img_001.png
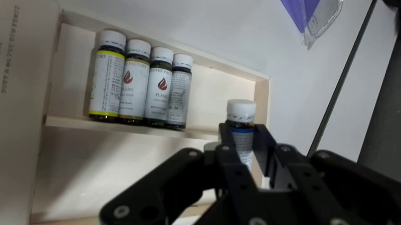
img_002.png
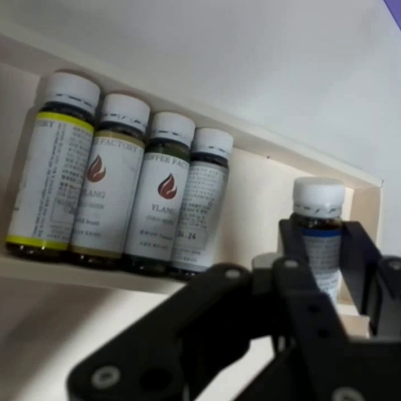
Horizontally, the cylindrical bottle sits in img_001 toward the left.
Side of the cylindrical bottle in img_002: left.
